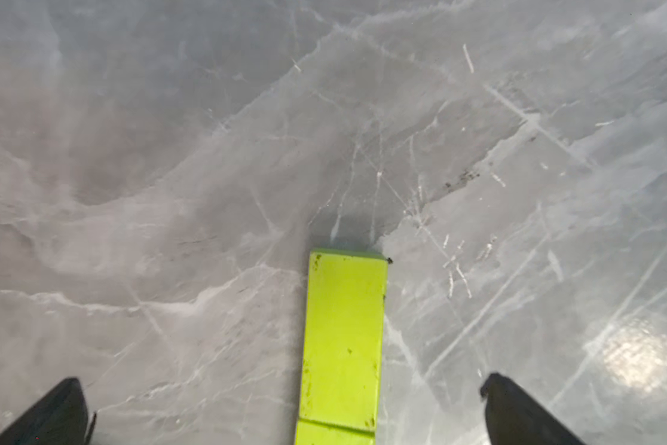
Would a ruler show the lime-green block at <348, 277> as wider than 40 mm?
no
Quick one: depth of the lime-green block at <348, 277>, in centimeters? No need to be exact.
16 cm
